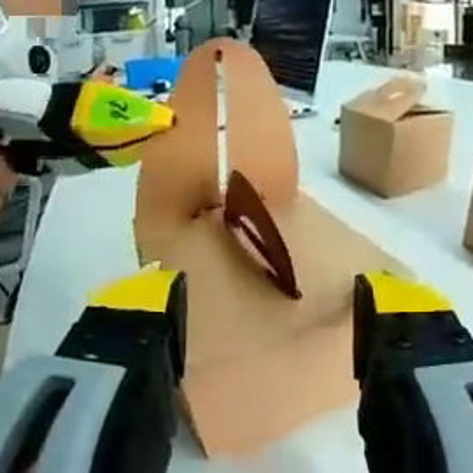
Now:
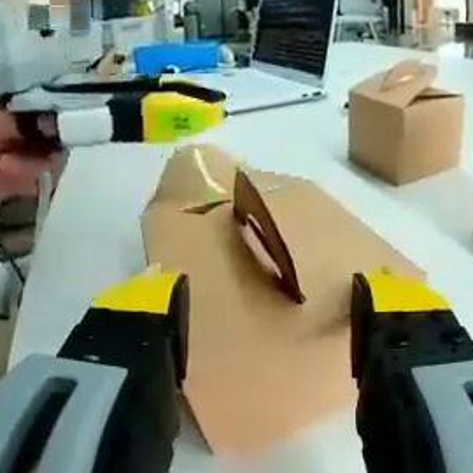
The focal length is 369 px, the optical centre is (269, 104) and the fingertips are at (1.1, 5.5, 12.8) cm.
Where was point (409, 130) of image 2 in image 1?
[398, 144]
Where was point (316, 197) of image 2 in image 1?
[308, 206]
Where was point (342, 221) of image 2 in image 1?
[335, 229]
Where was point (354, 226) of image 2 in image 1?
[348, 234]
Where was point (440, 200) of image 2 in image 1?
[429, 212]
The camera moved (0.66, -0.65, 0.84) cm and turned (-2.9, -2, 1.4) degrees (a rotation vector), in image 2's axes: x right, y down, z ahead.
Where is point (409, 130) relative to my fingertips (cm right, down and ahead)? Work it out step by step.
In image 1: (398, 144)
Lens distortion: small
With the camera's turn undone = (398, 144) rotated by (2.9, 2, -1.4) degrees = (413, 122)
Shift in y = 122 - 130 = -8 px, too small to triangulate
Depth: about 33.7 cm
Right of the camera: about 13.4 cm
Down from the camera: about 2.5 cm
From the fingertips = (right, down, depth) - fingertips = (13.4, 2.5, 33.7) - (1.1, 5.5, 12.8) = (12.3, -3.0, 20.9) cm
Between the fingers? no
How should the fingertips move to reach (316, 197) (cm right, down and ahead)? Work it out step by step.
In image 1: (308, 206)
Lens distortion: too large to triangulate
Depth: about 18.4 cm
Right of the camera: about 2.4 cm
Down from the camera: about 4.8 cm
From the fingertips = (right, down, depth) - fingertips = (2.4, 4.8, 18.4) - (1.1, 5.5, 12.8) = (1.3, -0.7, 5.6) cm
Between the fingers? no
